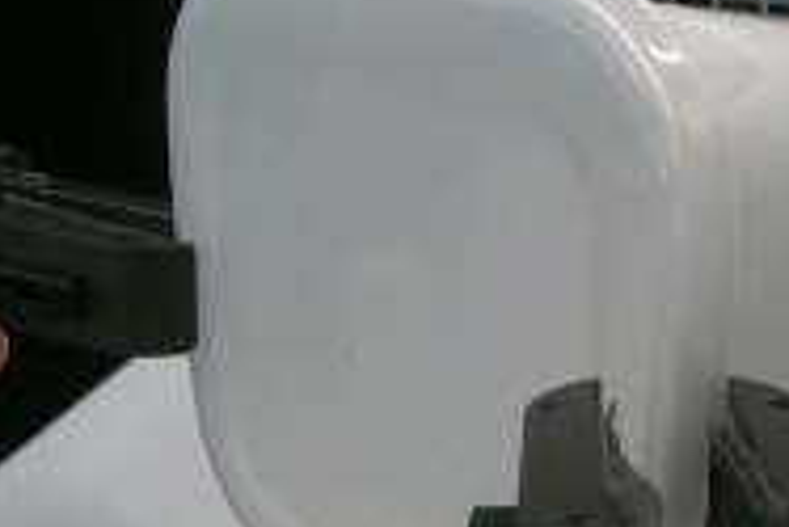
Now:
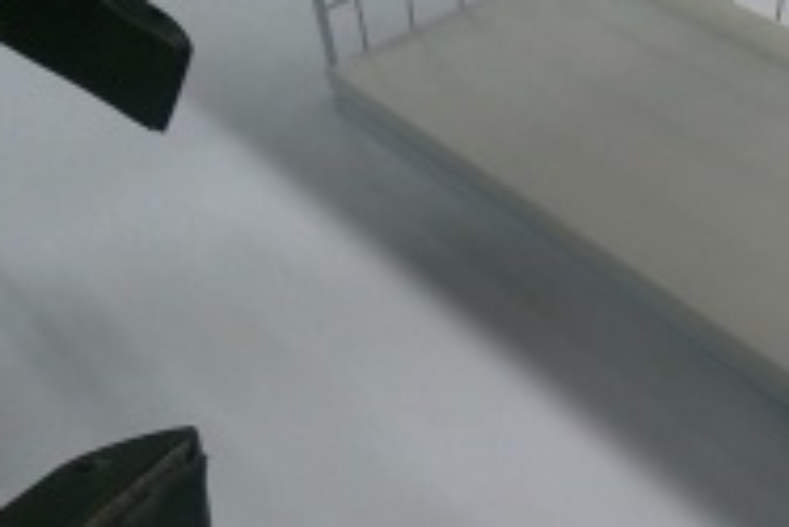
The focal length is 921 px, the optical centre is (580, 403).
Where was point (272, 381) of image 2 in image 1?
out of view
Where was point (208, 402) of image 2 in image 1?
out of view
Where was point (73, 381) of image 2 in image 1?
out of view
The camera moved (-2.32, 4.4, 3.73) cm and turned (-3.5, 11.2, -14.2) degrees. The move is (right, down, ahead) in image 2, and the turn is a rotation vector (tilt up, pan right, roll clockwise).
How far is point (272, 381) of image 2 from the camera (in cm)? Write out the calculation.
In image 1: out of view, so can't triangulate
Estimated depth: about 27.7 cm
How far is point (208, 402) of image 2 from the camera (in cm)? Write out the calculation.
In image 1: out of view, so can't triangulate
Estimated depth: about 27.2 cm
